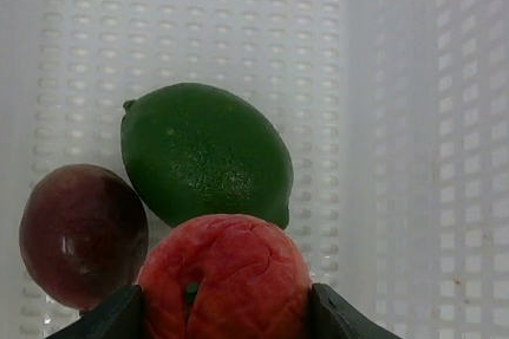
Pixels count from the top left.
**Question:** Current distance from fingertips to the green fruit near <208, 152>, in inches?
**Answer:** I estimate 2.6 in.

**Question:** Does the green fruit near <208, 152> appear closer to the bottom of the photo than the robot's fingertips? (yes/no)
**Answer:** No.

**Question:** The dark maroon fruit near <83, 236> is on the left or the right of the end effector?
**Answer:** Should be left.

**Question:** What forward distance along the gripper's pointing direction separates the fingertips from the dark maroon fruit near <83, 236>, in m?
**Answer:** Looks like 0.042 m.

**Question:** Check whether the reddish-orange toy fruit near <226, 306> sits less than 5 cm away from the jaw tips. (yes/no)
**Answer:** Yes.

